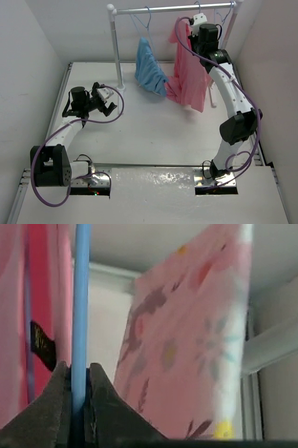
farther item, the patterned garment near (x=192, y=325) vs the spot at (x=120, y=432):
patterned garment near (x=192, y=325)
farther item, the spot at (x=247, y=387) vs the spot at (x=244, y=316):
spot at (x=247, y=387)
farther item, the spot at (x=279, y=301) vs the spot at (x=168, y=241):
spot at (x=279, y=301)
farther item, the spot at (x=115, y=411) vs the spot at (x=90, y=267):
spot at (x=90, y=267)
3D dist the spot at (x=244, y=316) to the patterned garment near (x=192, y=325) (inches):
1.9
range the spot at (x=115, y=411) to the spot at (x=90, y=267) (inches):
20.8
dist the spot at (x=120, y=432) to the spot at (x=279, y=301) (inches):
25.6
